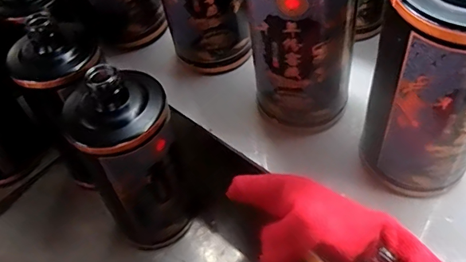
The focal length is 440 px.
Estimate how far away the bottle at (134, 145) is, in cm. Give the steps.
Endpoints: (88, 70), (185, 233)
Physical size ≈ 16.6 cm
Size in the image = √((185 − 88)² + (233 − 70)²) = 190 px
Distance from the camera = focal length × physical size / size in the image = 440 × 16.6 / 190 = 38.4 cm
